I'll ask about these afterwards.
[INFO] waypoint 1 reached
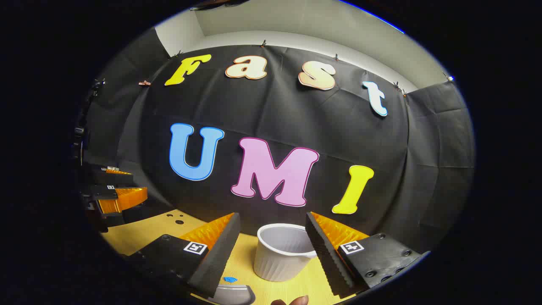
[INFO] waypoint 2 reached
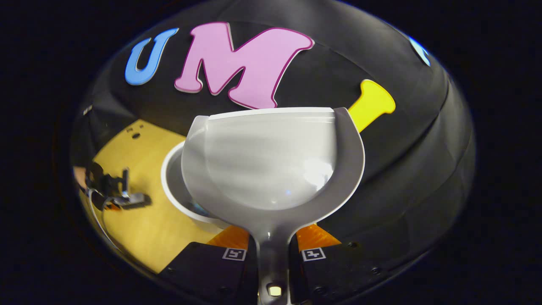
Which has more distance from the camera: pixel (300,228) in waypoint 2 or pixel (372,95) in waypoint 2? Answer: I'd go with pixel (372,95) in waypoint 2.
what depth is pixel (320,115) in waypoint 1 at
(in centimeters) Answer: Estimated at 51.0 centimeters.
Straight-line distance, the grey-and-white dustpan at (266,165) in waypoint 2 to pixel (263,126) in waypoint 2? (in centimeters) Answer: 5.2 centimeters or so.
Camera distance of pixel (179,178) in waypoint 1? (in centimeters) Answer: I'd say 54.6 centimeters.
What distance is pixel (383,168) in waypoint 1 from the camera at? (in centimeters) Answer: The depth is 50.8 centimeters.
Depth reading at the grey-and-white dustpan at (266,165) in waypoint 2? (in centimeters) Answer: 15.1 centimeters from the camera.
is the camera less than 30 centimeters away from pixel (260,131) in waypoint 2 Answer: yes
